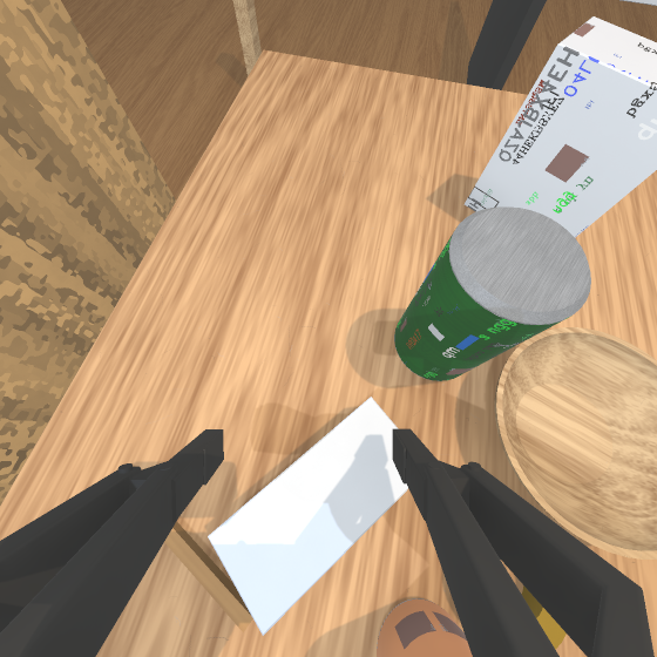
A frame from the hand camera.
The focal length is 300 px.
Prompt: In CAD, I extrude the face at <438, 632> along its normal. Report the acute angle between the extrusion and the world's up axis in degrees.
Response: 90

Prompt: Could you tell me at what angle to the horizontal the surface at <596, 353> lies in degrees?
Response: 53

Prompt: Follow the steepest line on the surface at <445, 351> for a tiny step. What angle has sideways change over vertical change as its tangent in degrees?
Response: 0

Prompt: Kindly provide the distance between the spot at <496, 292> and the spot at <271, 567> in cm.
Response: 17.6

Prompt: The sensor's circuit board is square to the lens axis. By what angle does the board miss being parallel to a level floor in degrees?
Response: 22

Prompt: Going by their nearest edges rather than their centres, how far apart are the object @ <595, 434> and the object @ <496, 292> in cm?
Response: 1.1

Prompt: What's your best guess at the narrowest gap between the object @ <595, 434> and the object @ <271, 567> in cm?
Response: 5.0

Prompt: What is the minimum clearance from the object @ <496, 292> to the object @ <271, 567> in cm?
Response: 4.7

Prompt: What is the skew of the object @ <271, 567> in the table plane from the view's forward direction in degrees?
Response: 47

